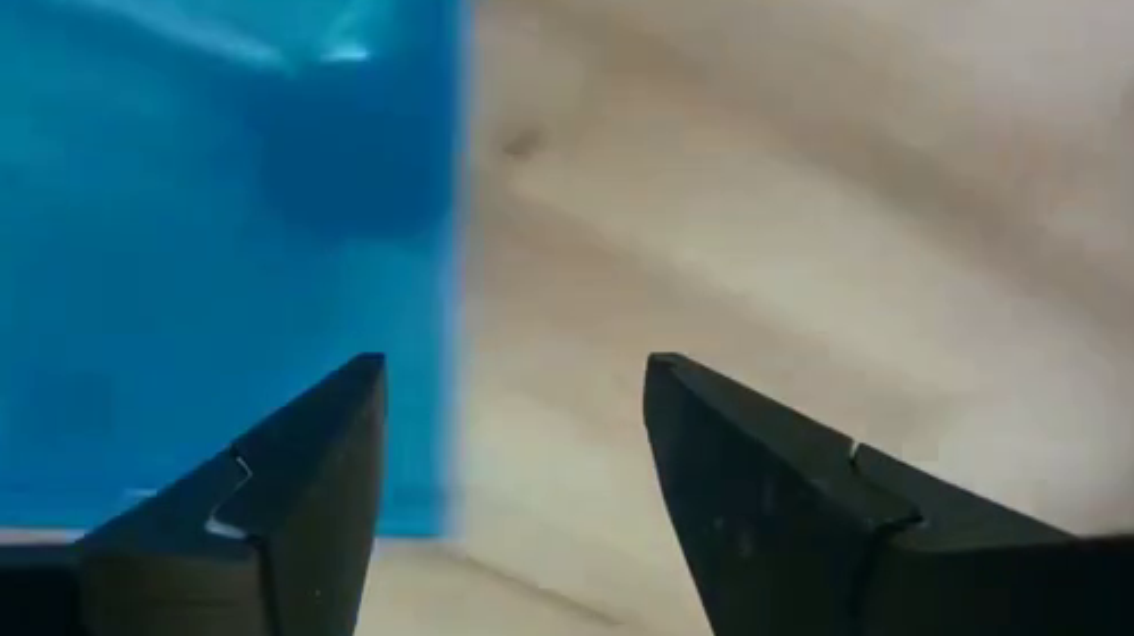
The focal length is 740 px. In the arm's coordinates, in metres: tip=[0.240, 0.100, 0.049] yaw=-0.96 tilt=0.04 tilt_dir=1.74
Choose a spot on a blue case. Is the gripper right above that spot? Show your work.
Blue case: at (114, 69)
Spot straight below the gripper: (519, 240)
Error right in the picture ≈ -0.087 m
Error up in the picture ≈ 0.041 m
Picture right, in the arm's axes = (cos(yaw), sin(yaw)) = (cos(-0.96), sin(-0.96)) = (0.574, -0.819)
Picture up, in the arm's axes = (-sin(yaw), cos(yaw)) = (0.819, 0.574)
Move = error right × picture right + error up × picture up = -0.087 × (0.574, -0.819) + 0.041 × (0.819, 0.574) = (-0.016, 0.095) m
Goal = tip + move = (0.240, 0.100) + (-0.016, 0.095) = (0.224, 0.195) m
Distance to move = √((-0.016)² + 0.095²) = 0.096 m
Lined up (within 0.02 m)? 0.096 ≥ 0.02, so no
